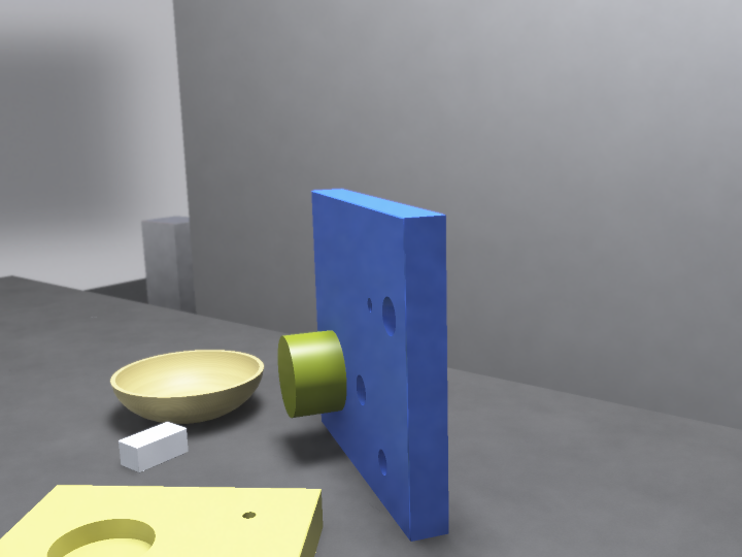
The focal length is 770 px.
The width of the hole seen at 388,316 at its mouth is 19 millimetres.
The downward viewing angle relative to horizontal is 11°.
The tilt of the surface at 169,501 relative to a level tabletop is 0°.
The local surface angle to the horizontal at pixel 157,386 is 43°.
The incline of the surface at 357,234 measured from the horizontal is 90°.
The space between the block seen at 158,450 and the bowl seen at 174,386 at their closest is 10 millimetres.
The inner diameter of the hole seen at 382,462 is 13 millimetres.
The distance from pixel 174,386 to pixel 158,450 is 118 millimetres.
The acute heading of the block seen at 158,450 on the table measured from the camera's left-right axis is 52°.
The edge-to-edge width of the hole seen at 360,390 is 17 millimetres.
